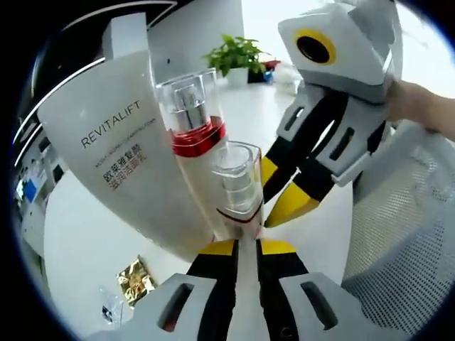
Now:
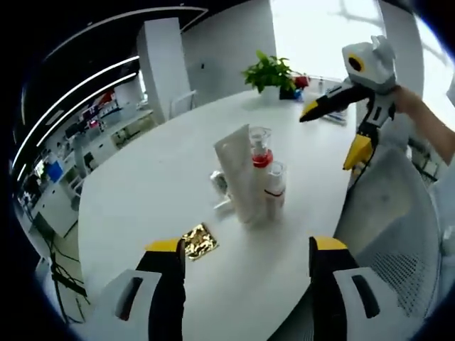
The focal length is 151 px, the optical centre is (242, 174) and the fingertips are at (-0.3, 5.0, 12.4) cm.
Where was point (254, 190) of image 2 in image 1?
[197, 203]
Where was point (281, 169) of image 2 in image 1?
[248, 158]
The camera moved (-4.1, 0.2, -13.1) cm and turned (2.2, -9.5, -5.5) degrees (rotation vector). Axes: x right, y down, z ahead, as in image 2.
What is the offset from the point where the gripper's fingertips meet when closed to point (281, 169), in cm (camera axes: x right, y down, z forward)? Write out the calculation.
In image 1: (248, 158)
Lens distortion: too large to triangulate
Depth ≈ 21.1 cm
Right of the camera = (x - centre x) * depth / focal length = (281 - 242) * 21.1 / 151 = 5.4 cm
Down from the camera = (y - centre y) * depth / focal length = (169 - 174) * 21.1 / 151 = -0.7 cm
Offset = (right, down, depth) - fingertips = (5.4, -0.7, 21.1) - (-0.3, 5.0, 12.4) = (5.7, -5.7, 8.7) cm
If I closed now, would that point be between the fingertips? no
